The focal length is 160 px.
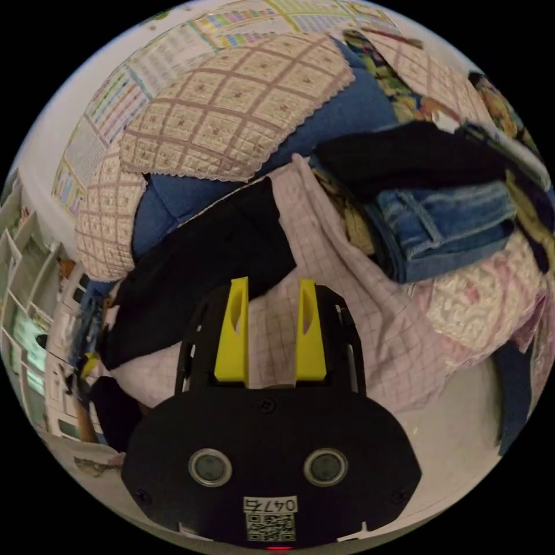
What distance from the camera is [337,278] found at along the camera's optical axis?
0.662ft

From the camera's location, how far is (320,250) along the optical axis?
0.235 meters

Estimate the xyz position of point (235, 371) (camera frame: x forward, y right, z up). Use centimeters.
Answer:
(6.0, -1.8, -3.8)

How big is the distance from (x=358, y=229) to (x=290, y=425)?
0.217 m

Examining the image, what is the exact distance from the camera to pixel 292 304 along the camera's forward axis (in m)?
0.210

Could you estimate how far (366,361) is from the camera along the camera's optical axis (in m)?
0.147

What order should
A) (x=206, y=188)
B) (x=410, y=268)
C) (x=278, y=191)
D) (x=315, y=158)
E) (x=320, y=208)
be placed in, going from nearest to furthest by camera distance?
1. (x=410, y=268)
2. (x=320, y=208)
3. (x=315, y=158)
4. (x=278, y=191)
5. (x=206, y=188)

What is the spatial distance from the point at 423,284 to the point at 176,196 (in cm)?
75.0

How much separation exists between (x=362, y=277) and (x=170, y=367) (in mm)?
351

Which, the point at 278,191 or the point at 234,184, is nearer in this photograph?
the point at 278,191

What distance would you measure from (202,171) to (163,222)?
31.9 cm

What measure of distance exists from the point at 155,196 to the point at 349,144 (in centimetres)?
75.1

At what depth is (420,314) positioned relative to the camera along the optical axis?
132 millimetres

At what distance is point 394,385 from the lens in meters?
0.124

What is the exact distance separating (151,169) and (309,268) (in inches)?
28.83

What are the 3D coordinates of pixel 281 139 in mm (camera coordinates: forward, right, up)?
(377, 8, 421)

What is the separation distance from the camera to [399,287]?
0.149 m

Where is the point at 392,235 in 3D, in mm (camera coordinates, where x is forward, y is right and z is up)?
(135, 114, 45)

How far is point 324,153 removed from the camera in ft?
0.710

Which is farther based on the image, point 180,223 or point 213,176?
point 180,223

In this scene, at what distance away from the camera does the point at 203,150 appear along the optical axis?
15.31 inches

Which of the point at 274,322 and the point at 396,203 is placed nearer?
the point at 396,203

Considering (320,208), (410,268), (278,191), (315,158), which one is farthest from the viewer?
(278,191)
